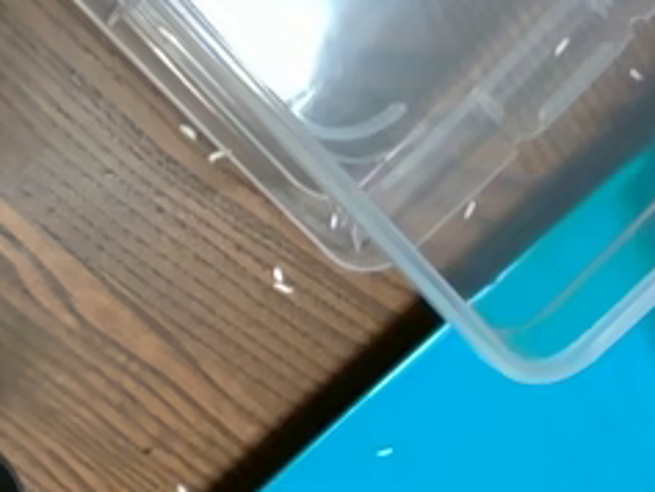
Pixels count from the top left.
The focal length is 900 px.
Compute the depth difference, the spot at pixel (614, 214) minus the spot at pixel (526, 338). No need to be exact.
~5 inches
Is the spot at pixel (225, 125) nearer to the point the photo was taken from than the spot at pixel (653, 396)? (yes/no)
Yes
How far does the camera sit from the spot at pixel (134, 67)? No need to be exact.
~10 inches
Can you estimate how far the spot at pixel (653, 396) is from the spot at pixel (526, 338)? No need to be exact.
~8 inches
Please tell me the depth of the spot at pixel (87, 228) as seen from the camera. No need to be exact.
~10 inches
